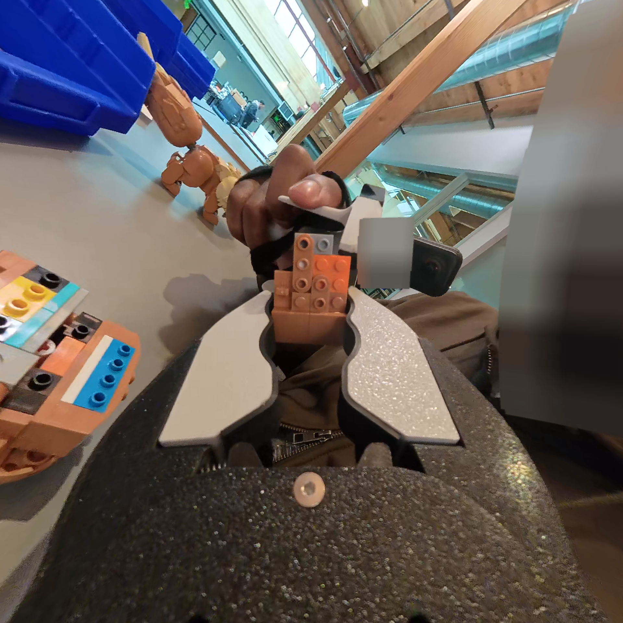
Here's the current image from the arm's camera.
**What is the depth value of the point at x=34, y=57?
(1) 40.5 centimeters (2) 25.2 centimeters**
(2)

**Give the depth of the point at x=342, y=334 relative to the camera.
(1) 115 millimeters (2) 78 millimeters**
(1)

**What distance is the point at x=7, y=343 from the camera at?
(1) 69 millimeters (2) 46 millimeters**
(1)

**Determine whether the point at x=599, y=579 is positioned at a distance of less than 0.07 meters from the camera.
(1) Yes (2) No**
(2)

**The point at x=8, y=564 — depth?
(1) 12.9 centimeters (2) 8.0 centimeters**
(2)

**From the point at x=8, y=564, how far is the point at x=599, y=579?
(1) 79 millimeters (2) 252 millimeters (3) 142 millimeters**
(2)

